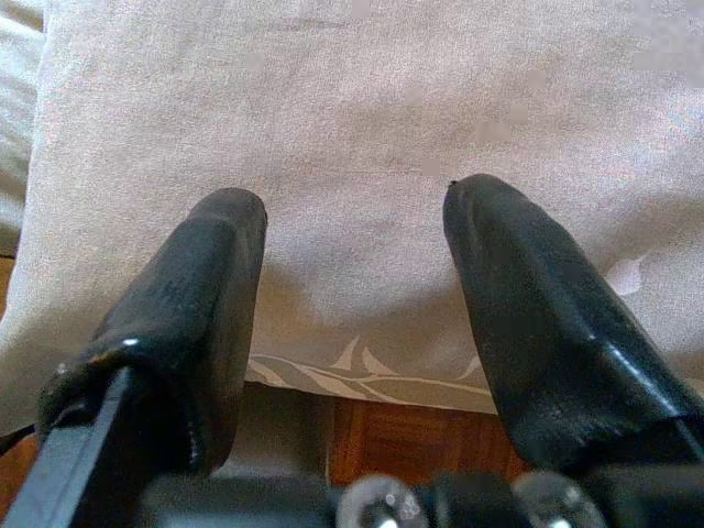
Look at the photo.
depth to pixel [596, 73]: 4.5 in.
viewer distance to pixel [200, 140]: 4.7 in.
pixel [567, 275] vs pixel [52, 114] nearer: Pixel [567, 275].
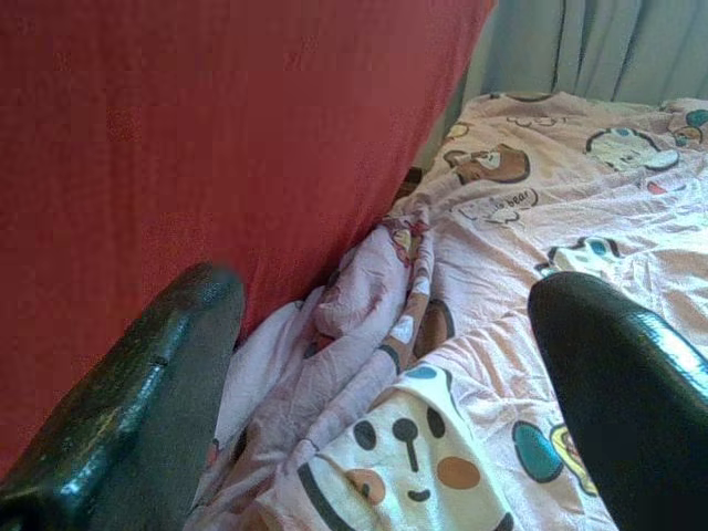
depth to pixel [612, 271]: 24.0 in.
viewer distance to pixel [206, 124]: 8.6 in.
pixel [211, 152] vs pixel [675, 350] nearer: Pixel [675, 350].
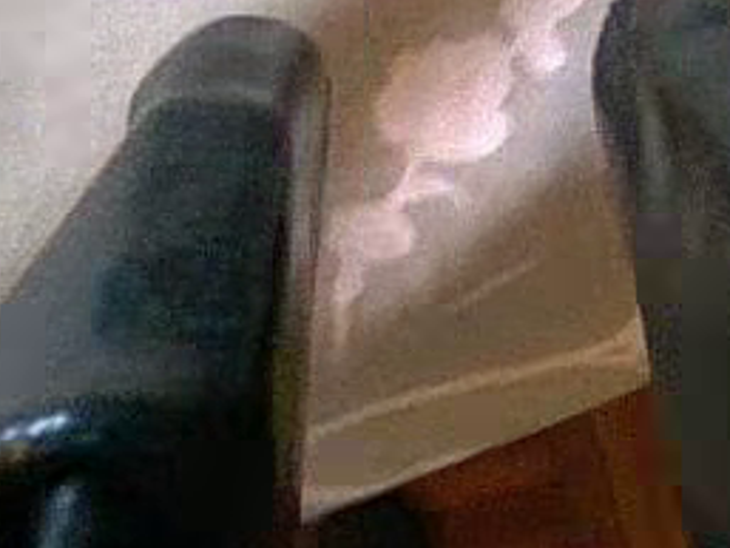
depth to pixel [26, 296]: 2.6 in.
viewer distance to pixel [171, 86]: 3.3 in.
pixel [393, 114] vs pixel [197, 160] nearer: Pixel [197, 160].
